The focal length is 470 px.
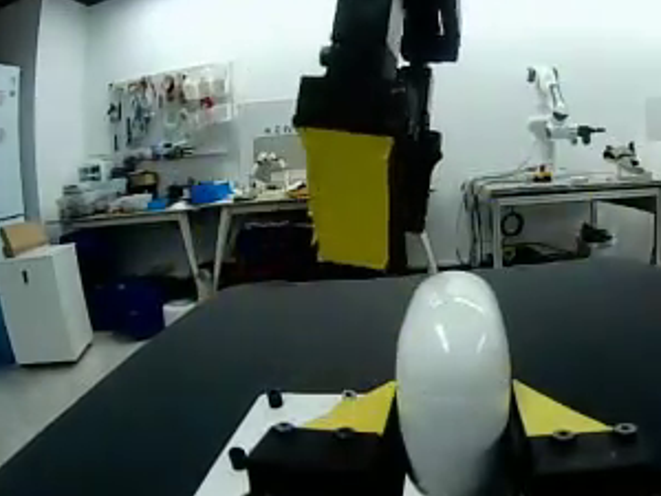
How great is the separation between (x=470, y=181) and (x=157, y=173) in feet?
7.566

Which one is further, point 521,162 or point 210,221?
point 210,221

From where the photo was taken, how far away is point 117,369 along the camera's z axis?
18.14 inches

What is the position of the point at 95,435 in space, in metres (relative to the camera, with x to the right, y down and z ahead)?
(-0.204, 0.152, 0.330)

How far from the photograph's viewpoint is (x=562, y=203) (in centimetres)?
284.1

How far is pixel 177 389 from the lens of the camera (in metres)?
0.410

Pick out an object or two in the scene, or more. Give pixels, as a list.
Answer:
- white earbud case (457, 384)

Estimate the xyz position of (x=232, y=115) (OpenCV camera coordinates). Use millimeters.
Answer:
(-735, -912, 3202)

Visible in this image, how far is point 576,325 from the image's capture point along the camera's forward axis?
0.434 m

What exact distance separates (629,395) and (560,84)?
2961mm

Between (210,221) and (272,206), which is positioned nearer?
(272,206)

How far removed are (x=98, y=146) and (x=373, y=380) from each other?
381.7 cm

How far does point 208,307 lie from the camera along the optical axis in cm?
65.8

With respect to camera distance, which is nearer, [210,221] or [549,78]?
[549,78]

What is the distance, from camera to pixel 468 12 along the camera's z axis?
2766 mm

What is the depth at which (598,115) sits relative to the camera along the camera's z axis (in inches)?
104.64

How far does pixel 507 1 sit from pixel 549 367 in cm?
309.7

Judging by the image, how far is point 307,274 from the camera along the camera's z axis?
94.96 inches
